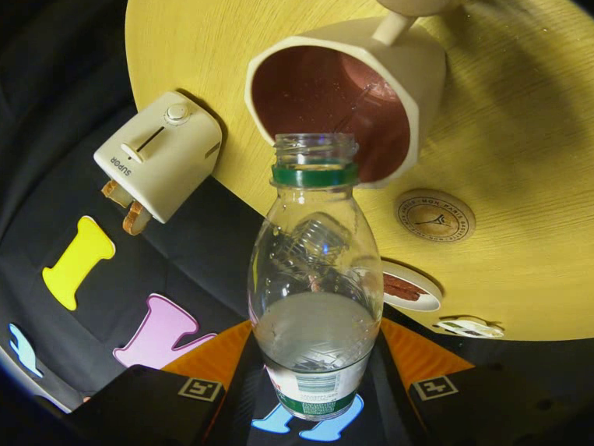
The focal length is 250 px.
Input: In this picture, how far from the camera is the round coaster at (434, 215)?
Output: 24.6 centimeters.
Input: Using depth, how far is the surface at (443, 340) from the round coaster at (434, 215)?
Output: 74.6 centimeters.
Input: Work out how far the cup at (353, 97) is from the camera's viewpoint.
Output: 15.4 centimeters.
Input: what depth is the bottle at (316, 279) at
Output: 8.7 centimeters.
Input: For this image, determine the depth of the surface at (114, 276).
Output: 52.4 centimeters.
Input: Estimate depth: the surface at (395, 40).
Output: 6.2 centimeters.
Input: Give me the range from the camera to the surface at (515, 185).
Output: 15.0 centimeters.
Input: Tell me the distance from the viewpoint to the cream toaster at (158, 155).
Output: 27.4 centimeters.
